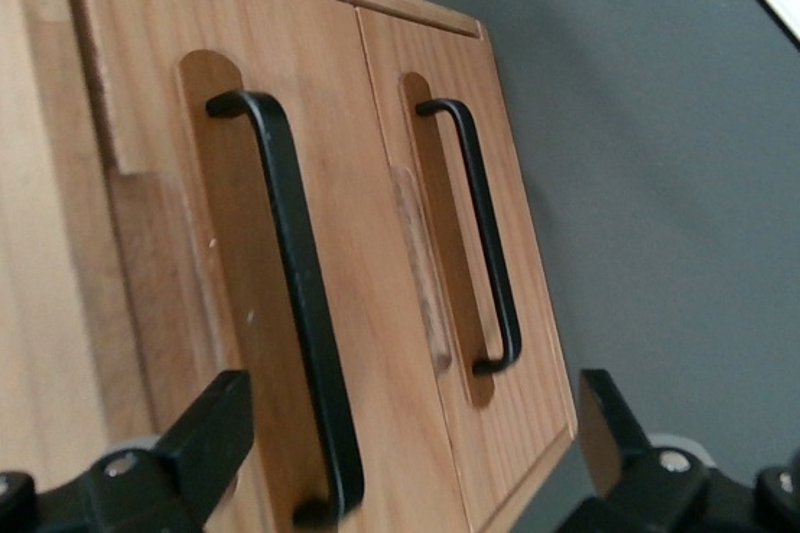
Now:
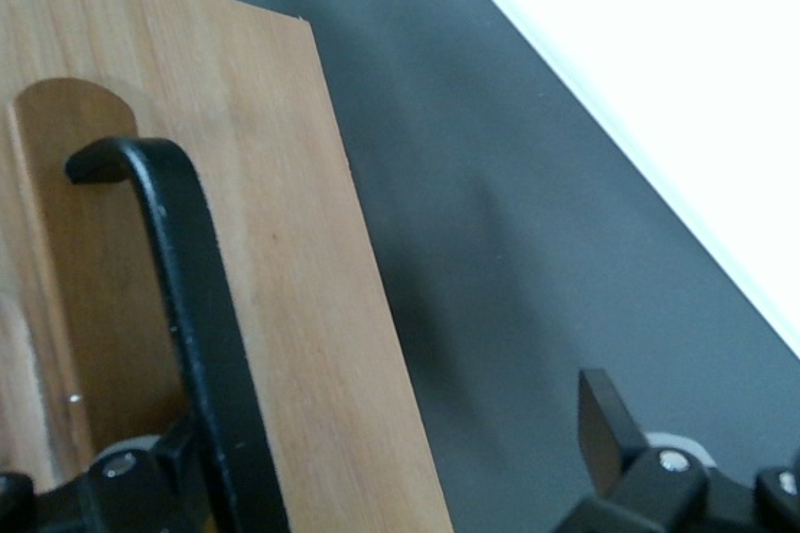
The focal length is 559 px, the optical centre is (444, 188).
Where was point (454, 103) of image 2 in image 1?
[629, 7]
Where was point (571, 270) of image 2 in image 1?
[740, 174]
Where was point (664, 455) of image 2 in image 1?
on the gripper
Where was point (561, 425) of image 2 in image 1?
[710, 322]
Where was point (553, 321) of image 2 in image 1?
[715, 223]
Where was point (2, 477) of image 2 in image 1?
on the gripper
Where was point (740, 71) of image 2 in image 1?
out of view
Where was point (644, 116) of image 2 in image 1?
out of view
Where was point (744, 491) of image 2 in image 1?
on the gripper
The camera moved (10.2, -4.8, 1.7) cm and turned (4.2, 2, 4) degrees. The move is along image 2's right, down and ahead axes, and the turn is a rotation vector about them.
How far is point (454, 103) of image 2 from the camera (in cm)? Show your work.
In image 1: (629, 7)
Lens distortion: small
Corrected for the turn = (629, 7) rotated by (-4.2, -2, -4) degrees = (593, 42)
Shift in x = 593 − 454 = 139 px
Pixels from centre = 593 − 444 = 149 px
Depth = (focal length × move right − pixels from centre × move ahead) / shift = (559 × 10.2 − 149 × 1.7) / 139 = (5701.8 − 253.3) / 139 = 5448.5 / 139 = 39.2 cm
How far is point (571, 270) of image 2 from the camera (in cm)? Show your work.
In image 1: (740, 174)
Lens distortion: small
Corrected for the turn = (740, 174) rotated by (-4.2, -2, -4) degrees = (715, 195)
Shift in x = 715 − 571 = 144 px
Pixels from centre = 715 − 444 = 271 px
Depth = (focal length × move right − pixels from centre × move ahead) / shift = (559 × 10.2 − 271 × 1.7) / 144 = (5701.8 − 460.7) / 144 = 5241.1 / 144 = 36.4 cm
